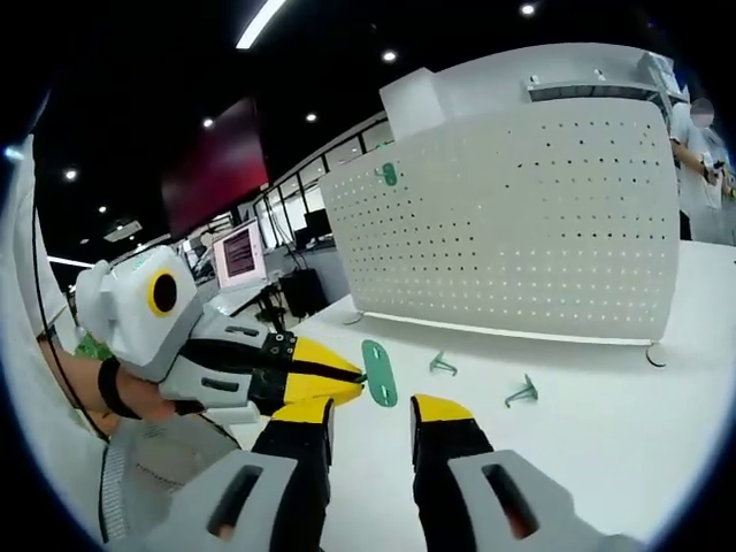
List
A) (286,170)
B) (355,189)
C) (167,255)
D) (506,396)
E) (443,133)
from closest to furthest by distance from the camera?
1. (167,255)
2. (506,396)
3. (443,133)
4. (355,189)
5. (286,170)

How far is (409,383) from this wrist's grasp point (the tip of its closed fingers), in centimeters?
25.0

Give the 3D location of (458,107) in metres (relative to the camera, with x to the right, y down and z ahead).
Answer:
(0.975, -2.001, 2.076)

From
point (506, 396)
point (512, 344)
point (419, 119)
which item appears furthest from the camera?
point (419, 119)

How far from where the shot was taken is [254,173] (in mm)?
613

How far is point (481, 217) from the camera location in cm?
34.0

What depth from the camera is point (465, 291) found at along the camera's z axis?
16.27 inches

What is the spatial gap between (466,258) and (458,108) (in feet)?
8.884

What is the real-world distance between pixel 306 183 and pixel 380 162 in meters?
4.929

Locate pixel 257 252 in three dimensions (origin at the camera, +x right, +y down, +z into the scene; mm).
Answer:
(-410, -115, 794)

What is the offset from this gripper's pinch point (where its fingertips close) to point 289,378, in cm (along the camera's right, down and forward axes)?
(-6.0, 0.0, 0.1)

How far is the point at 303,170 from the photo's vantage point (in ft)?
15.445

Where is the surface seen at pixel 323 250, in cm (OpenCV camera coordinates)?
(-50.5, -36.0, 249.6)

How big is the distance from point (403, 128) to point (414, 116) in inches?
8.32

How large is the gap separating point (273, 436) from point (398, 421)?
10.19 inches

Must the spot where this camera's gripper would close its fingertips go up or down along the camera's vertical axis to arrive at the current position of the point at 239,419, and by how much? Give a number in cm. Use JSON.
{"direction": "down", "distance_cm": 2.1}

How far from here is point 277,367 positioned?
144 millimetres

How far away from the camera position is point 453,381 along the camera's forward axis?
0.327 meters

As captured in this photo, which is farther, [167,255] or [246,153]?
[246,153]

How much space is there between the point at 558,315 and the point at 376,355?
337 millimetres

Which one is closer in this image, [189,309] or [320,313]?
[189,309]

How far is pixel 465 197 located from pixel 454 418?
342mm

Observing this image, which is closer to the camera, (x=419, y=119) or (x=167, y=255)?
(x=167, y=255)

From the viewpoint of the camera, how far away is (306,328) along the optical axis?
2.147 feet

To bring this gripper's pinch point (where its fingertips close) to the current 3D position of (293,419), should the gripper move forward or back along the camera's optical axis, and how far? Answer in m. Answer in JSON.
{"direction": "back", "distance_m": 0.044}

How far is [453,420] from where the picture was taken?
82 millimetres

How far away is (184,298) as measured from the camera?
0.125 m
